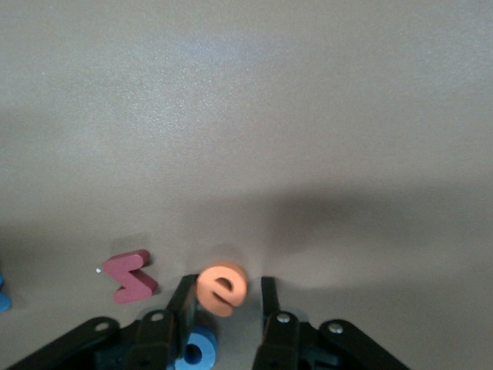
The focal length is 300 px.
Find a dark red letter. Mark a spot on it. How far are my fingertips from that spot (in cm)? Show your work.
Where the fingertips would meet: at (228, 294), depth ≈ 16.4 cm
Dark red letter: at (129, 276), depth ≈ 15.3 cm
Ahead = object depth − fingertip depth = 15.3 − 16.4 = -1.1 cm
Right of the fingertips ≈ -5.0 cm
Down from the fingertips ≈ -1.3 cm
Straight-line distance = √(ahead² + right² + down²) = √((-1.1)² + (-5.0)² + (-1.3)²) = 5.3 cm
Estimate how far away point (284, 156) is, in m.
0.148
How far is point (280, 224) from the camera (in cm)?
15.2
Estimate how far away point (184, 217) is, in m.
0.155
